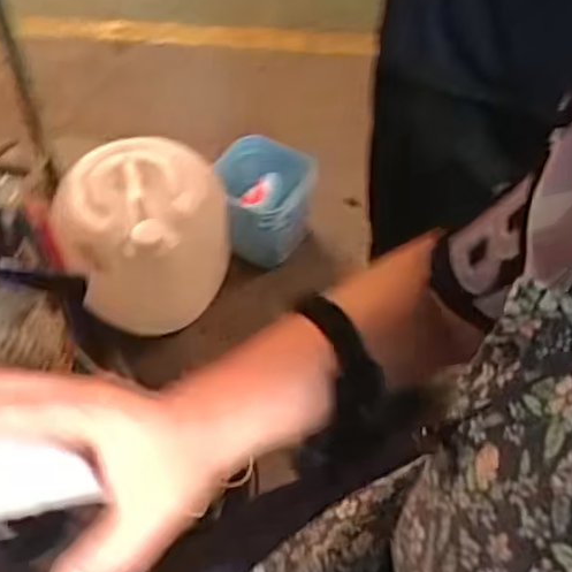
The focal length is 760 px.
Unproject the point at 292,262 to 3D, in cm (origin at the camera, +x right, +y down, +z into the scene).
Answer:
(1.7, -5.6, 186.9)

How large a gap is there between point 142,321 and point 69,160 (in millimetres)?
644

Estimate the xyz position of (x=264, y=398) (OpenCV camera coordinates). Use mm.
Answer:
(-13, 64, 437)

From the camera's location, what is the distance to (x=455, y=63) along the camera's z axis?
96.8cm

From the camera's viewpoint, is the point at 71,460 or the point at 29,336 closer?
the point at 71,460

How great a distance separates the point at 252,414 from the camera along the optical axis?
427 millimetres

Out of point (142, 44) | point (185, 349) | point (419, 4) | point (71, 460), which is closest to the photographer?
point (71, 460)

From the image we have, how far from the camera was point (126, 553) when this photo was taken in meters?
0.355

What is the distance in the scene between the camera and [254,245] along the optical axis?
173.5 cm

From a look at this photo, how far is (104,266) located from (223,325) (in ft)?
1.080

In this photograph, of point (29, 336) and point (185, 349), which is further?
point (185, 349)

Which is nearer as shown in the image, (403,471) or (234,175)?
(403,471)

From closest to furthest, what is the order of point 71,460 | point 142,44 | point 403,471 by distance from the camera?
point 71,460, point 403,471, point 142,44

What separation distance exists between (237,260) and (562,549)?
149.7 cm

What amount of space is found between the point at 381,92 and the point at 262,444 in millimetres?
685

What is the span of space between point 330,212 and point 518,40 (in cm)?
101.4

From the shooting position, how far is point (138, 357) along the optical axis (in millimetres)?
1643

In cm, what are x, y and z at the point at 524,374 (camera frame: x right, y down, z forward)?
(9.4, 3.5, 30.2)

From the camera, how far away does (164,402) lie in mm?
409

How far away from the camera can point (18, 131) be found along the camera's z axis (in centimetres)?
219.9

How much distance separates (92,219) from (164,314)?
0.938 ft

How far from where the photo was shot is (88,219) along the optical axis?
1462mm

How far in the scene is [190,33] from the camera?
238.4cm
